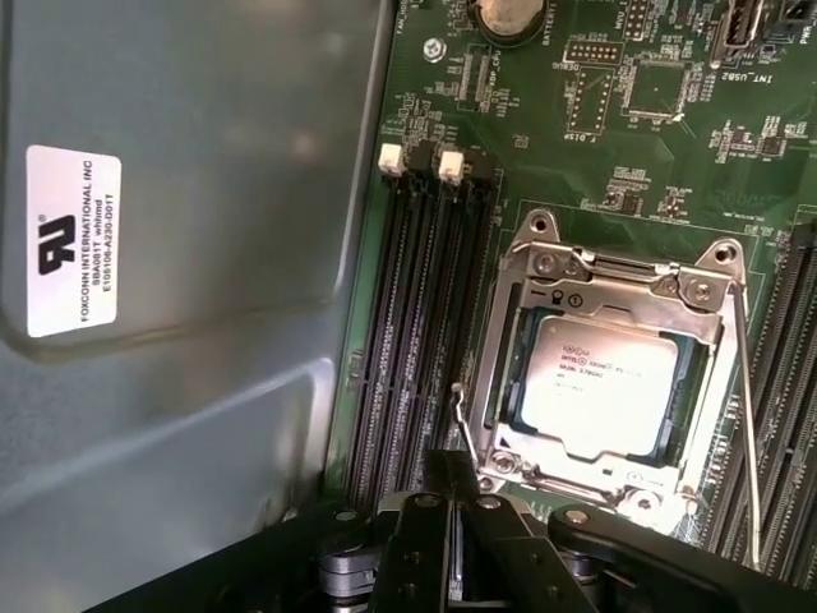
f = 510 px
Ignore everything else; how wide is the cpu at [596, 387] in millimeters? 43 mm
Distance of the cpu at [596, 387] relative to the green motherboard at [637, 116] in millimeters? 85 mm
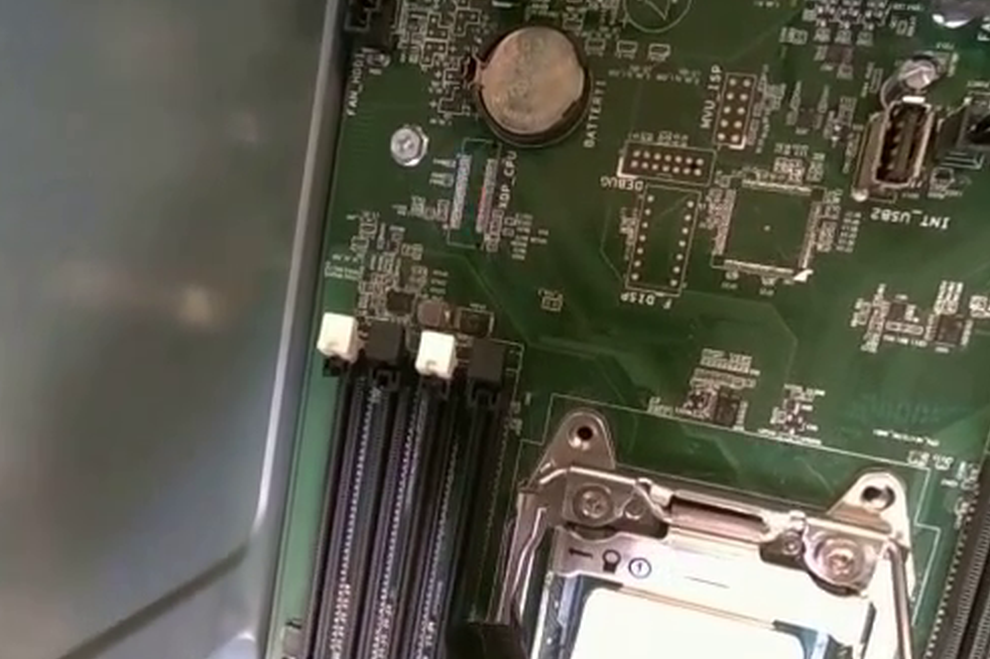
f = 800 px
Ignore everything else; how wide is the coin cell battery at [533, 79] in millimeters? 21 mm
Distance of the green motherboard at [745, 347] relative to the coin cell battery at [533, 79] in millimeters? 65 mm
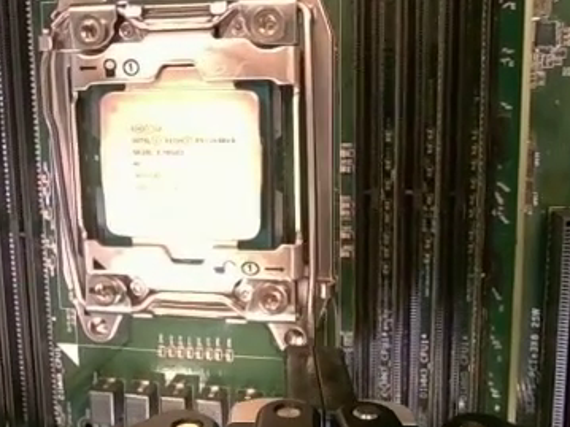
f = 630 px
Distance of the cpu at [183, 164] relative to the motherboard socket at [300, 145] in millimeters? 30 mm
